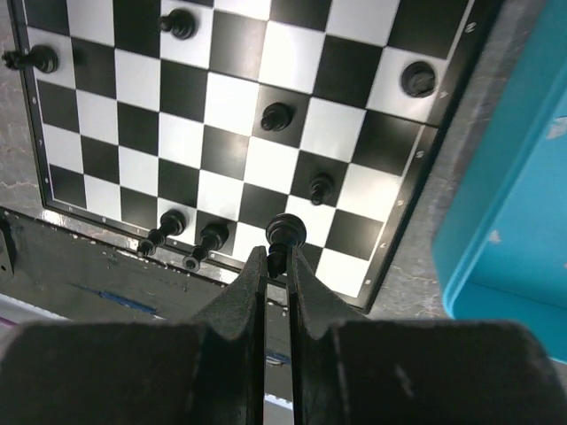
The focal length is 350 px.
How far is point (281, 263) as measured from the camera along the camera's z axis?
14.0cm

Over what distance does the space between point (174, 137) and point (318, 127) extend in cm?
9.6

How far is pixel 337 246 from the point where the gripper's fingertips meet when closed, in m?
0.094

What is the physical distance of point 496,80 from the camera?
184 millimetres

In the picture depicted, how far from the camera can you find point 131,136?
236mm

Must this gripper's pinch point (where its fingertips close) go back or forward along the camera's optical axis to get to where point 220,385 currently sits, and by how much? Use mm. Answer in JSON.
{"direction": "back", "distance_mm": 97}

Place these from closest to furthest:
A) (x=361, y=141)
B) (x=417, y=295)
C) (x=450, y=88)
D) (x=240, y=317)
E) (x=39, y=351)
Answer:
(x=39, y=351)
(x=240, y=317)
(x=450, y=88)
(x=361, y=141)
(x=417, y=295)

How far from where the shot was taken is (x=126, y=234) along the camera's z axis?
10.91 inches

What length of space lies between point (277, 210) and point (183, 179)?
0.069 metres

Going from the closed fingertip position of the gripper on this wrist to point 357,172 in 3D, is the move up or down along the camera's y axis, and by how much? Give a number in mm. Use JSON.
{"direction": "up", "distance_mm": 43}

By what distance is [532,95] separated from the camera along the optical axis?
0.153 metres

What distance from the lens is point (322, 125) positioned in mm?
201

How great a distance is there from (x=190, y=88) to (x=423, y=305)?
0.728 ft

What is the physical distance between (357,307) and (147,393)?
0.782 ft

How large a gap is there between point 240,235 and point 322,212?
2.49 inches

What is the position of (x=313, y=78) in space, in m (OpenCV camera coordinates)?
(0.017, -0.074, 0.191)

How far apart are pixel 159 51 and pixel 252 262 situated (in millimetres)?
153

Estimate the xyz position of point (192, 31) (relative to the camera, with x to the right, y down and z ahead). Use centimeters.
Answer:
(-5.0, -10.2, 19.3)

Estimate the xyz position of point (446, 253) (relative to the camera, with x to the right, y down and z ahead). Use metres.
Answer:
(0.097, 0.024, 0.202)

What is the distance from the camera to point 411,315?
26.4 centimetres

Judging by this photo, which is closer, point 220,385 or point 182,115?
point 220,385

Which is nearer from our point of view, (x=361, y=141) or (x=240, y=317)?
(x=240, y=317)

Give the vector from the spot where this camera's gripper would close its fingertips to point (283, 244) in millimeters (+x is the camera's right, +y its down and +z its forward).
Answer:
(3, -4, 2)

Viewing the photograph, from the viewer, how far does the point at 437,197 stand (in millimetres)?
220

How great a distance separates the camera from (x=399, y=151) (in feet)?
0.646

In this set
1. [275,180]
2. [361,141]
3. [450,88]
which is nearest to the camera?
[450,88]

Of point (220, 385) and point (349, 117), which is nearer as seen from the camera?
point (220, 385)
